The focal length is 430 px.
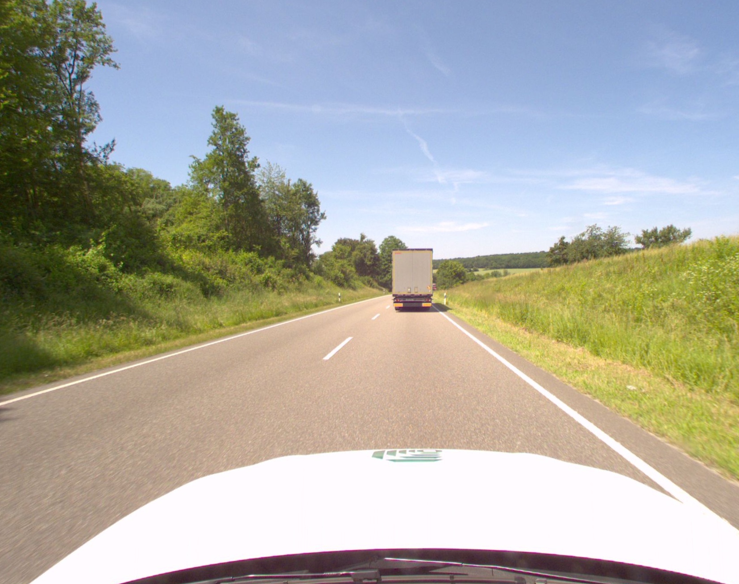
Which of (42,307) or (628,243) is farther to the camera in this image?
(628,243)

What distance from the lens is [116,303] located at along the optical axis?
17.7 metres

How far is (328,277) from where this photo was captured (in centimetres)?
6752

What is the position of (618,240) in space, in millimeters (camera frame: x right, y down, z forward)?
(41489, -8415, 68739)

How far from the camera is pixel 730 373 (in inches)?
219

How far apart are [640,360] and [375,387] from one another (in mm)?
5063

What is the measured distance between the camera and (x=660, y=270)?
15.7 metres

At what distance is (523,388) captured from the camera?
6274 millimetres

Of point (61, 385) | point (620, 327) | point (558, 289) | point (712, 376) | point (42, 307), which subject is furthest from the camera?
point (558, 289)

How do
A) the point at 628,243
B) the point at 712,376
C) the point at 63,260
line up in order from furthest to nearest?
the point at 628,243 > the point at 63,260 > the point at 712,376

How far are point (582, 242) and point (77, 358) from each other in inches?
2964

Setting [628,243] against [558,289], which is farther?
[628,243]

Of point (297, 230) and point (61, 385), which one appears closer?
point (61, 385)

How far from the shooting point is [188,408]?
19.1 ft

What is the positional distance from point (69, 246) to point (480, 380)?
23.2 m

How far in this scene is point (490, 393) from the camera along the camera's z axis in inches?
239

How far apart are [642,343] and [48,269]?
20.2m

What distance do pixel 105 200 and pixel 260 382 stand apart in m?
31.4

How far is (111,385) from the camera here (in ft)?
24.4

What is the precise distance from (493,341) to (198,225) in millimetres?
39114

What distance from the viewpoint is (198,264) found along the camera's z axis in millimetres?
29754

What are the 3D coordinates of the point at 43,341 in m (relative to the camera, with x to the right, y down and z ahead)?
(-7.98, 1.19, 11.33)

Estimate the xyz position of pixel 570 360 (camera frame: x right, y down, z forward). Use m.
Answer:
(3.86, 1.30, 8.03)
